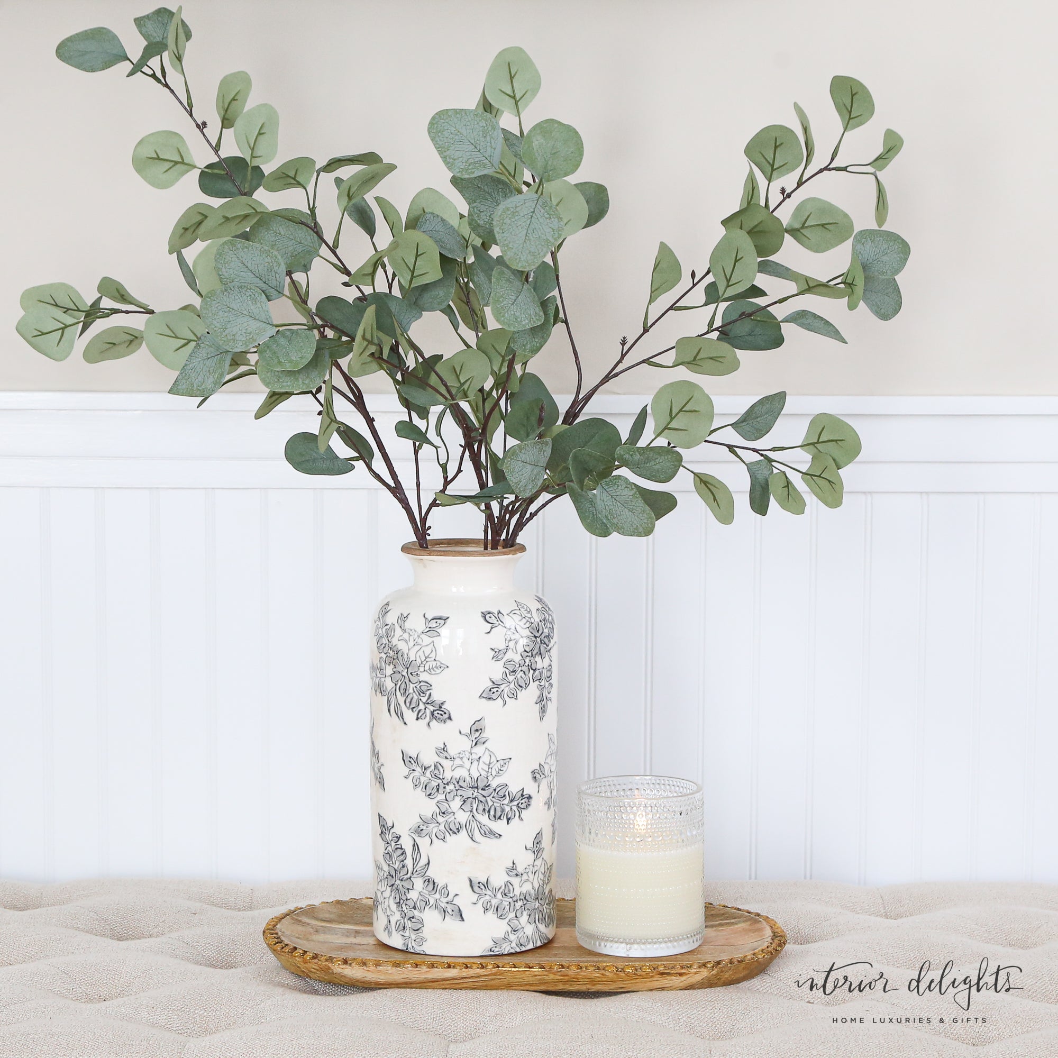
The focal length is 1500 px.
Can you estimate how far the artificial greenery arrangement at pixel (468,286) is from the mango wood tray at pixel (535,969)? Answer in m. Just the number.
0.51
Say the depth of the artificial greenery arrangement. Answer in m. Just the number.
1.15
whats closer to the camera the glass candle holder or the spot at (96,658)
glass candle holder
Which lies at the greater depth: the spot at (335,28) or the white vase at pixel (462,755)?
spot at (335,28)
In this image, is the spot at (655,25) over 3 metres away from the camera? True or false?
False
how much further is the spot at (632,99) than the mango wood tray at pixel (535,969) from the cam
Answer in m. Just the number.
0.25
